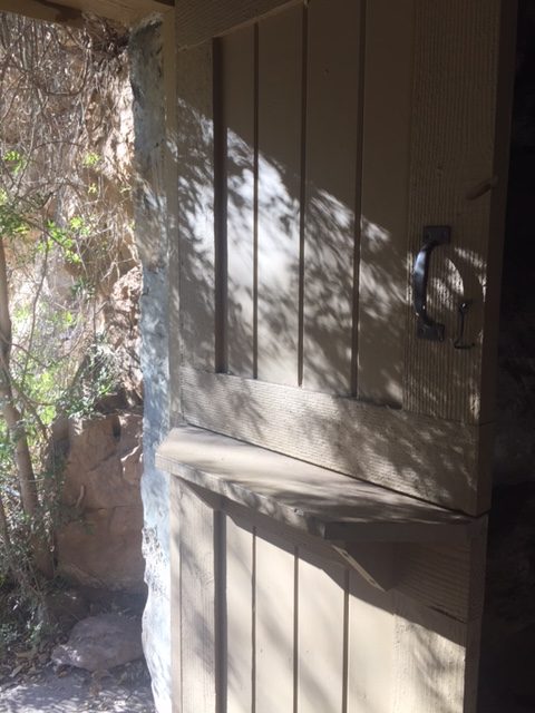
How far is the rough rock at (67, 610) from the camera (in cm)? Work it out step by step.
Opposite edges: (40, 608), (89, 608)
True span ~ 23.0 cm
Span in pixels = 89 - 40 = 49 px
Focal length ~ 680 px
Distance from the camera = focal length * true span / span in pixels = 680 * 23.0 / 49 = 319.2 cm
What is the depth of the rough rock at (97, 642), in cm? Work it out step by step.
Opposite edges: (51, 655), (142, 648)
True span ~ 39.9 cm
Span in pixels = sqrt((142 - 51)**2 + (655 - 648)**2) = 91 px
Distance from the camera = focal length * true span / span in pixels = 680 * 39.9 / 91 = 298.2 cm
